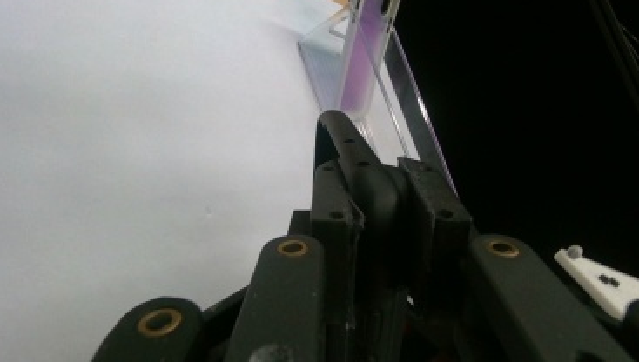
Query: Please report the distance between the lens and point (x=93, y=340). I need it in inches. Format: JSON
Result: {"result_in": 6.7}
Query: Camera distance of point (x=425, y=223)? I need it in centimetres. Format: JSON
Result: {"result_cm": 8.0}
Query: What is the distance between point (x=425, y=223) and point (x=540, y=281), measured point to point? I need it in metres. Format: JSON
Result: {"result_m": 0.025}
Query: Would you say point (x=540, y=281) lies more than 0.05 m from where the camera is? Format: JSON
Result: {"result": true}
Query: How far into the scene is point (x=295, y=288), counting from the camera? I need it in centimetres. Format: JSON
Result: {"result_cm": 6.2}
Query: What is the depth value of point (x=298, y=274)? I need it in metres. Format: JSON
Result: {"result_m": 0.065}
